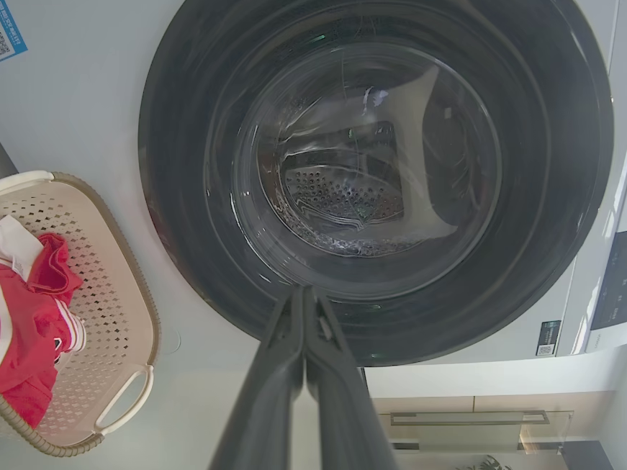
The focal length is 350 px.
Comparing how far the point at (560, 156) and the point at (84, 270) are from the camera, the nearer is the point at (560, 156).
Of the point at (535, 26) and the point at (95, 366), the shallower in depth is the point at (535, 26).
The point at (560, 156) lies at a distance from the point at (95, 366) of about fifty-two centimetres.
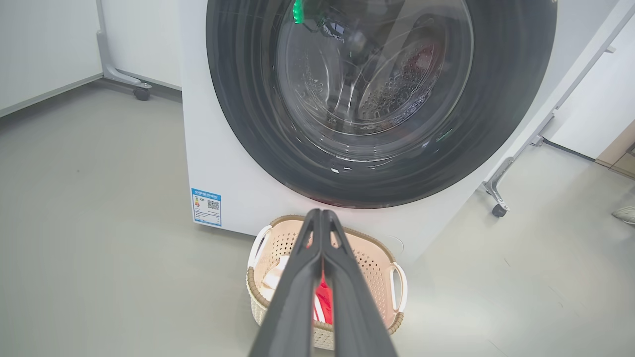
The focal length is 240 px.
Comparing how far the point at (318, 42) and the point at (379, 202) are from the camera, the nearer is the point at (318, 42).
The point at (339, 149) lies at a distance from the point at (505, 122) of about twenty-seven centimetres.
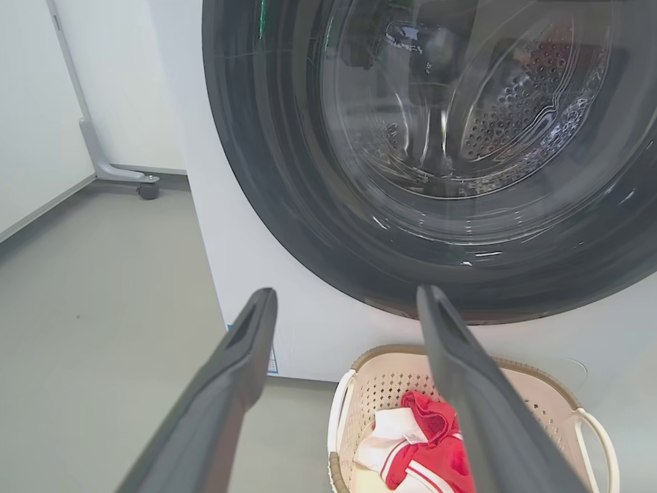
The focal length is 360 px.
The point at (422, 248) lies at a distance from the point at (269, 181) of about eighteen centimetres.
